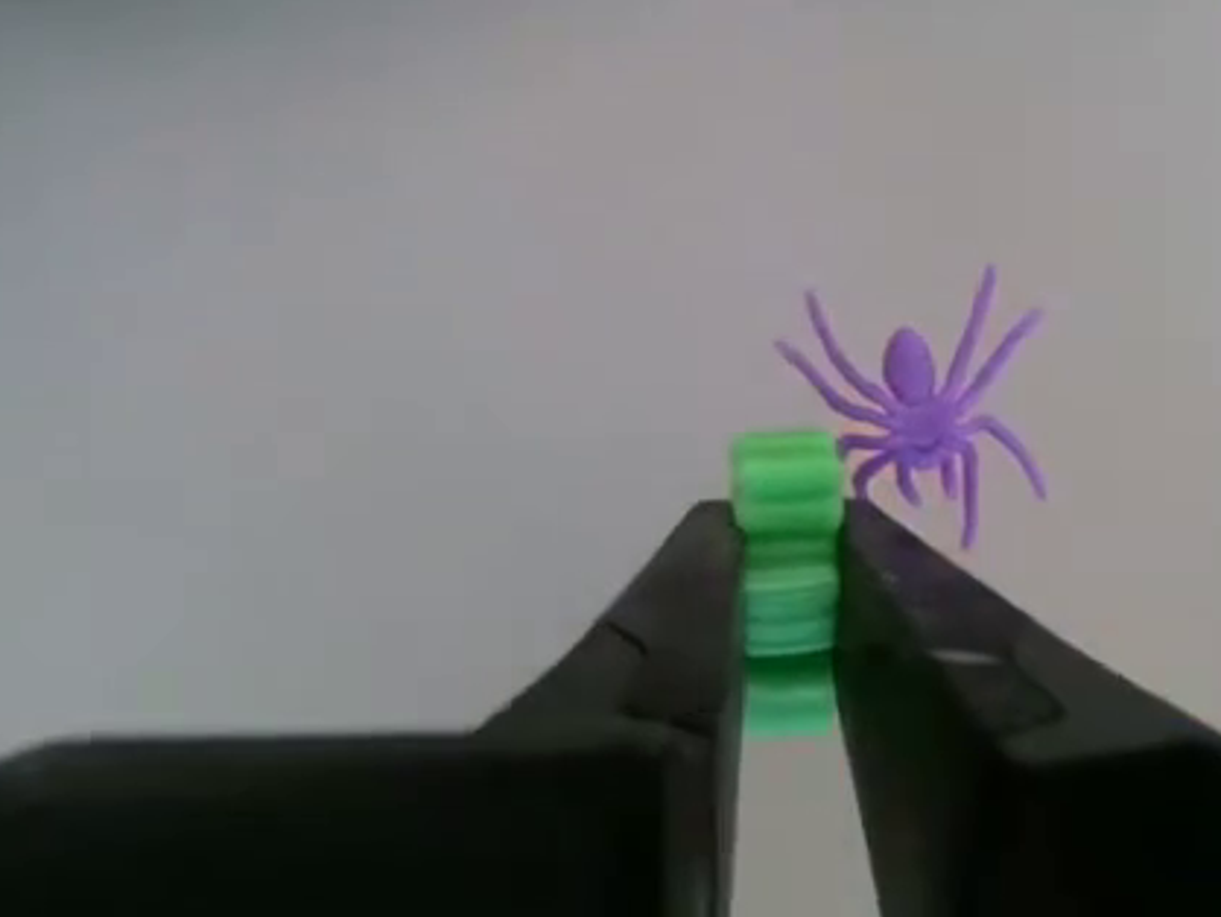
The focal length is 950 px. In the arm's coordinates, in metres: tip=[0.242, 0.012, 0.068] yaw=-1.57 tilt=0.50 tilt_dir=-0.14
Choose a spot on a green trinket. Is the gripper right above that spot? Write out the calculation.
Green trinket: pixel (787, 550)
Where the gripper would land: (789, 557)
Error right in the image ≈ -0.002 m
Error up in the image ≈ 0.001 m
Image right, in the arm's axes = (cos(yaw), sin(yaw)) = (cos(-1.57), sin(-1.57)) = (0.001, -1.000)
Image up, in the arm's axes = (-sin(yaw), cos(yaw)) = (1.000, 0.001)
Move = error right · image right + error up · image up = -0.002 · (0.001, -1.000) + 0.001 · (1.000, 0.001) = (0.001, 0.002) m
New position = tip + move = (0.242, 0.012) + (0.001, 0.002) = (0.243, 0.014) m
Length of the move = √(0.001² + 0.002²) = 0.002 m
Lined up (within 0.02 m)? 0.002 < 0.02, so yes
